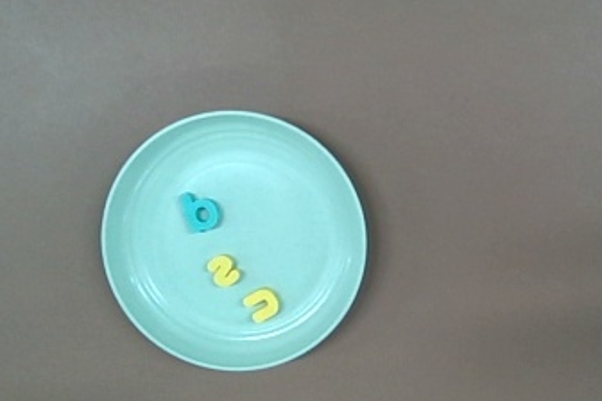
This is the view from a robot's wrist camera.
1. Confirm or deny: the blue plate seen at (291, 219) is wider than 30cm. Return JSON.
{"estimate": false}
